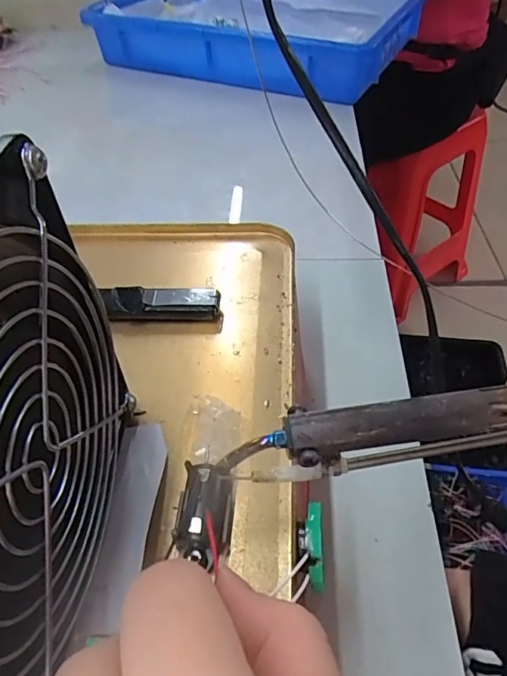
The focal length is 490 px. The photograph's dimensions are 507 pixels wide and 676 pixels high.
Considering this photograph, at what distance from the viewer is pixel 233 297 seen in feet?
0.815

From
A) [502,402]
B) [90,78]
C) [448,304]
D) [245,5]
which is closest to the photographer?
[502,402]

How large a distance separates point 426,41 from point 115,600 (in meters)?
1.006

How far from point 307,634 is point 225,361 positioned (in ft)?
0.407

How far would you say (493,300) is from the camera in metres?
1.422

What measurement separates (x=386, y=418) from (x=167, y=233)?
18.2 cm

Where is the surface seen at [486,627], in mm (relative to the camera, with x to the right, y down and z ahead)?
(159, 197, 344)

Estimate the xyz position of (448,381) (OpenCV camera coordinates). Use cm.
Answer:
(43.9, 9.8, 111.7)

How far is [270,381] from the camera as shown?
21.3 cm

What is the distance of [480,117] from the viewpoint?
1.060 metres

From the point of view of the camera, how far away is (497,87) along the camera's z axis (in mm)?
986

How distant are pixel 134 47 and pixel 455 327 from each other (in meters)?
1.234

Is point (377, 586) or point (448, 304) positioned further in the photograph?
point (448, 304)

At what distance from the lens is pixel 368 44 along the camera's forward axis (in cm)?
45.9

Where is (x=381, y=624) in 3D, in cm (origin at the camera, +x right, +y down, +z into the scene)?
(5.3, 11.9, 20.9)

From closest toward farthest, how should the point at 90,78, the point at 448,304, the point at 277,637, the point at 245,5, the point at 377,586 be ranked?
the point at 277,637
the point at 377,586
the point at 90,78
the point at 245,5
the point at 448,304

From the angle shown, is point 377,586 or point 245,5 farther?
point 245,5

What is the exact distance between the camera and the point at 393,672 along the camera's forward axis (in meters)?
0.199

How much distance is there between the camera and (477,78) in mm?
937

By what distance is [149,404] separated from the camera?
20.9cm

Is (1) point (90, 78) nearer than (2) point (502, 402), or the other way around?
(2) point (502, 402)

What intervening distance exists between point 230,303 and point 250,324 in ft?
0.059

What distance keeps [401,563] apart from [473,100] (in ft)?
3.426
